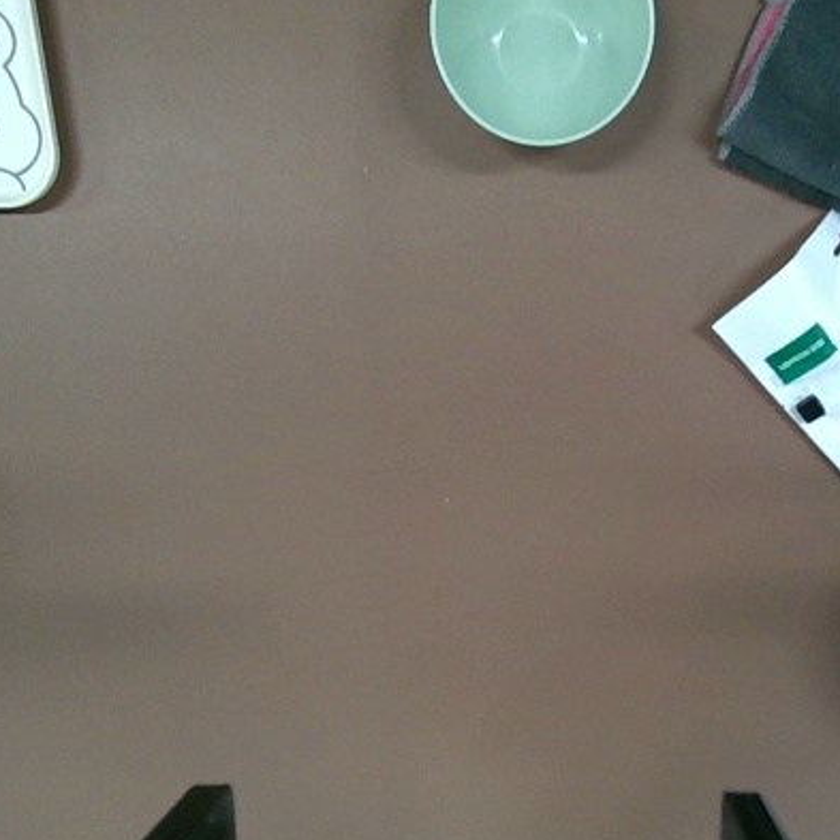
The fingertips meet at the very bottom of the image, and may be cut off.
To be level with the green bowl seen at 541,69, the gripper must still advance 35.1 cm.
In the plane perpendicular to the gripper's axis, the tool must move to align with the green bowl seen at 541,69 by 1.5 cm to the right and 27.9 cm up.
